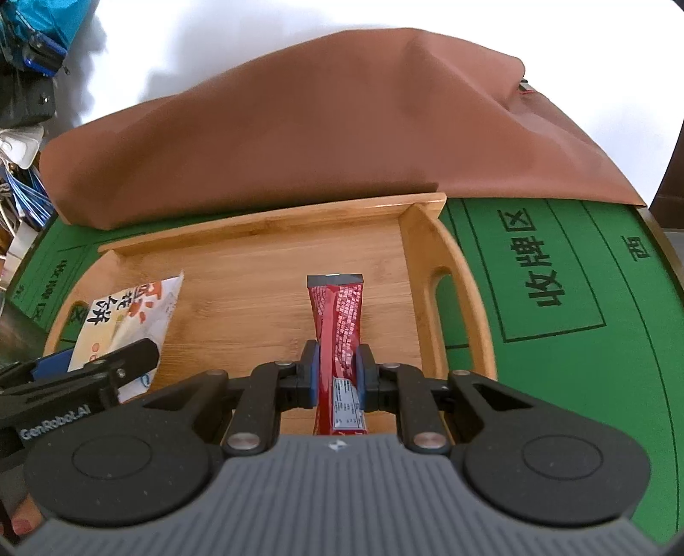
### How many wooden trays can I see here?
There is one wooden tray.

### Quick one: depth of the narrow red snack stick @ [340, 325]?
154 mm

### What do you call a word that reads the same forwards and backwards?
A palindrome

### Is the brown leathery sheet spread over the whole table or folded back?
It is folded back in a heap behind the tray.

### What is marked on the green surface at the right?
It has thin black lines and black Chinese characters.

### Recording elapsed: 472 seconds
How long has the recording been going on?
It has been going for 472 seconds.

